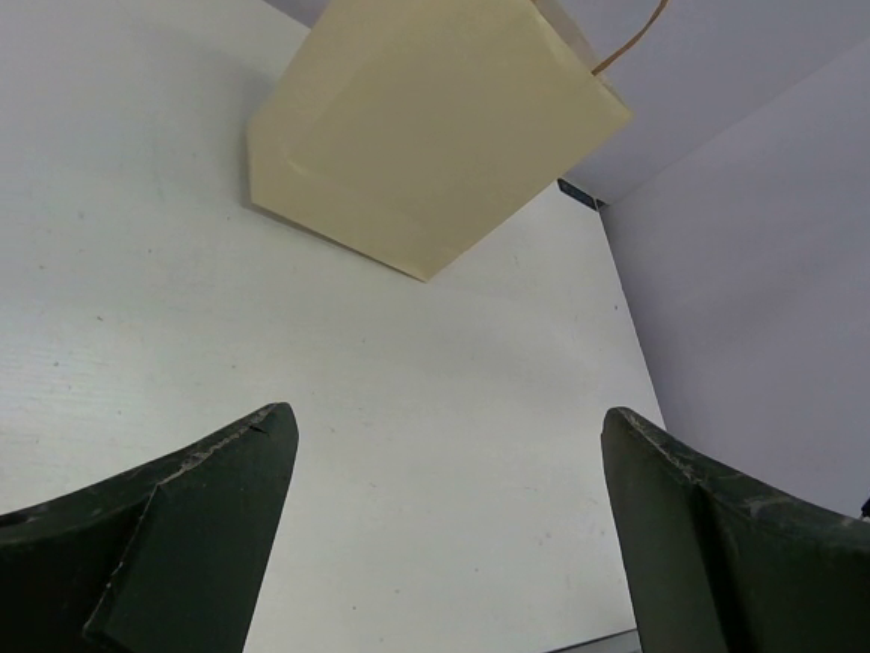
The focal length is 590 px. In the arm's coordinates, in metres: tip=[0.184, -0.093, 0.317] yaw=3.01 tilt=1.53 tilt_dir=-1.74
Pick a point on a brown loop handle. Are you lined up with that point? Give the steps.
Brown loop handle: at (603, 66)
Where the gripper would land, going straight down: (93, 608)
Error right in the image: about 0.157 m
Error up in the image: about 0.383 m
Image right, in the arm's axes = (cos(yaw), sin(yaw)) = (cos(3.01), sin(3.01)) = (-0.991, 0.131)
Image up, in the arm's axes = (-sin(yaw), cos(yaw)) = (-0.131, -0.991)
Move = error right * image right + error up * image up = 0.157 * (-0.991, 0.131) + 0.383 * (-0.131, -0.991) = (-0.206, -0.359) m
New position = tip + move = (0.184, -0.093) + (-0.206, -0.359) = (-0.022, -0.452) m
Distance to move = sqrt((-0.206)^2 + (-0.359)^2) = 0.414 m
Lined up (within 0.02 m)? 0.414 >= 0.02, so no
